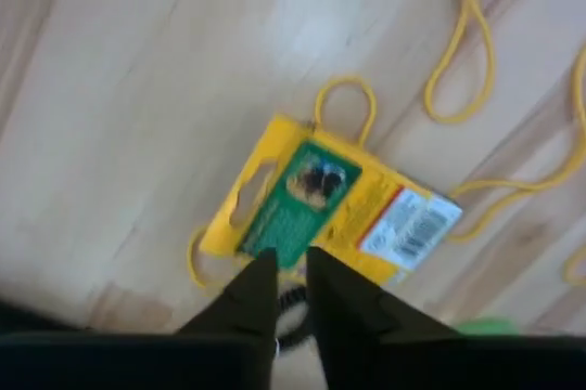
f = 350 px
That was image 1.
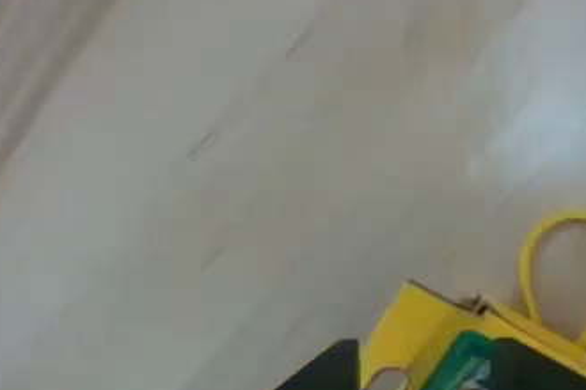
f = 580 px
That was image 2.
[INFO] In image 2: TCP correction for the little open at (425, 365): left 0.0 cm, down 0.5 cm
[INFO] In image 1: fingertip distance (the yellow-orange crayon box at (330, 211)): 5.0 cm
